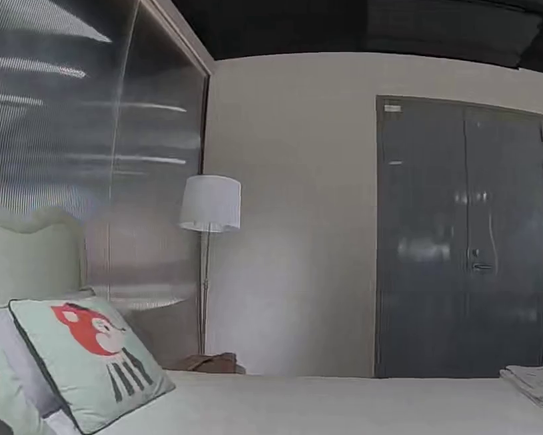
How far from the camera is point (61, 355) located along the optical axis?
0.827 meters

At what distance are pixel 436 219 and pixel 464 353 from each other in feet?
3.516

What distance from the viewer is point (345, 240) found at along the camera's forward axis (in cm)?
281.7

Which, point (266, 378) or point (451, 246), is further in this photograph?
point (451, 246)

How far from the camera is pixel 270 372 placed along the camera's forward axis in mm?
2748

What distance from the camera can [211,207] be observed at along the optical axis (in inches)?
87.06

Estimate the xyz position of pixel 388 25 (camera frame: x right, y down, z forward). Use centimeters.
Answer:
(81.2, -154.2, 268.5)

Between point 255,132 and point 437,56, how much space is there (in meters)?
1.661

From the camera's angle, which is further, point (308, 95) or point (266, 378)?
point (308, 95)

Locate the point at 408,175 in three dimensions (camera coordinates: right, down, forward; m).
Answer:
(1.032, -0.363, 2.814)

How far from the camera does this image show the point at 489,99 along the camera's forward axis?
2.793 meters

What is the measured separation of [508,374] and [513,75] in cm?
284.1

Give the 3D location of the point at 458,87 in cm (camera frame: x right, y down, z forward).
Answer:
(147.5, -118.2, 285.8)

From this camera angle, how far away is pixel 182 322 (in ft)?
8.318

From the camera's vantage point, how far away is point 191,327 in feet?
8.664

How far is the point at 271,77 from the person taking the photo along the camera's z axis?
3.174 meters

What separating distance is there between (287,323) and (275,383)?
65.94 inches

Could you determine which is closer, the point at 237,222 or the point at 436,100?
the point at 237,222

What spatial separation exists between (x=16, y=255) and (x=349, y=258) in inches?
87.33

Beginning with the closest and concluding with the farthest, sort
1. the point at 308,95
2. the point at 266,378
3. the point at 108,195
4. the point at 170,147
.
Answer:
1. the point at 266,378
2. the point at 108,195
3. the point at 170,147
4. the point at 308,95

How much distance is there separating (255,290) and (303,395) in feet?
6.153

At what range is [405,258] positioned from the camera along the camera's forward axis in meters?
2.711

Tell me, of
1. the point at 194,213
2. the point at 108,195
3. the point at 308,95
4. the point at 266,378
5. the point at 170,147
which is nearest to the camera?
the point at 266,378
